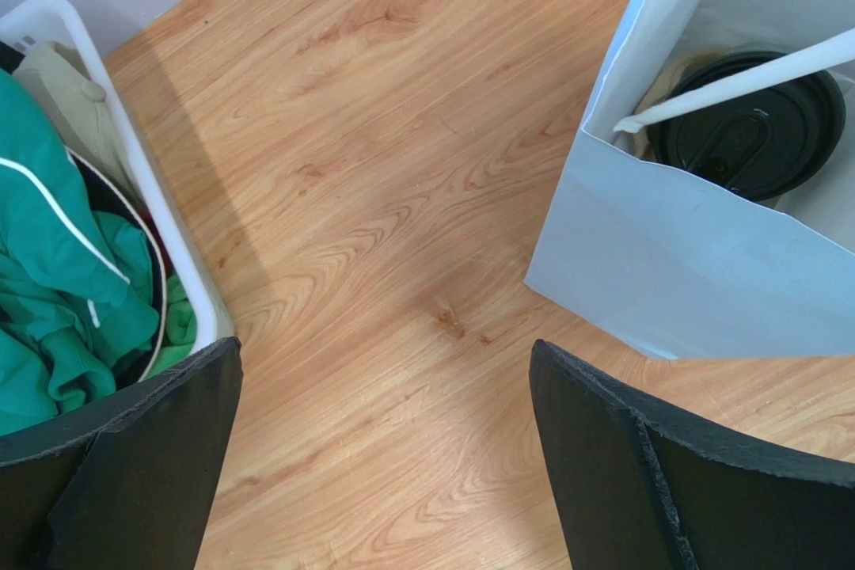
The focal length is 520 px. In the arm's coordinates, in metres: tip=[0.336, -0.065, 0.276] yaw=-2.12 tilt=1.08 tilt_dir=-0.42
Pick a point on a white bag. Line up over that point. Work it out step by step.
White bag: at (708, 275)
Going straight down, the gripper lands at: (464, 376)
Gap right in the picture ≈ 0.106 m
Gap up in the picture ≈ 0.031 m
Picture right, in the arm's axes = (cos(yaw), sin(yaw)) = (cos(-2.12), sin(-2.12)) = (-0.522, -0.853)
Picture up, in the arm's axes = (-sin(yaw), cos(yaw)) = (0.853, -0.522)
Move = gap right * picture right + gap up * picture up = 0.106 * (-0.522, -0.853) + 0.031 * (0.853, -0.522) = (-0.029, -0.107) m
New position = tip + move = (0.336, -0.065) + (-0.029, -0.107) = (0.307, -0.172) m
Distance to move = sqrt((-0.029)^2 + (-0.107)^2) = 0.111 m
Lined up before the move (within 0.02 m)? 0.111 >= 0.02, so no
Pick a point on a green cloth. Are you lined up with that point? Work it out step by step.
Green cloth: at (12, 274)
Going straight down, the gripper lands at: (464, 376)
Gap right in the picture ≈ -0.275 m
Gap up in the picture ≈ 0.059 m
Picture right, in the arm's axes = (cos(yaw), sin(yaw)) = (cos(-2.12), sin(-2.12)) = (-0.522, -0.853)
Picture up, in the arm's axes = (-sin(yaw), cos(yaw)) = (0.853, -0.522)
Move = gap right * picture right + gap up * picture up = -0.275 * (-0.522, -0.853) + 0.059 * (0.853, -0.522) = (0.194, 0.204) m
New position = tip + move = (0.336, -0.065) + (0.194, 0.204) = (0.530, 0.139) m
Distance to move = sqrt(0.194^2 + 0.204^2) = 0.282 m
Lined up (within 0.02 m)? 0.282 >= 0.02, so no
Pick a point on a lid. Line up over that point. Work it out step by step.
Lid: at (754, 143)
Going straight down, the gripper lands at: (464, 376)
Gap right in the picture ≈ 0.174 m
Gap up in the picture ≈ 0.128 m
Picture right, in the arm's axes = (cos(yaw), sin(yaw)) = (cos(-2.12), sin(-2.12)) = (-0.522, -0.853)
Picture up, in the arm's axes = (-sin(yaw), cos(yaw)) = (0.853, -0.522)
Move = gap right * picture right + gap up * picture up = 0.174 * (-0.522, -0.853) + 0.128 * (0.853, -0.522) = (0.018, -0.215) m
New position = tip + move = (0.336, -0.065) + (0.018, -0.215) = (0.354, -0.280) m
Distance to move = sqrt(0.018^2 + (-0.215)^2) = 0.216 m
Lined up before the move (within 0.02 m)? 0.216 >= 0.02, so no
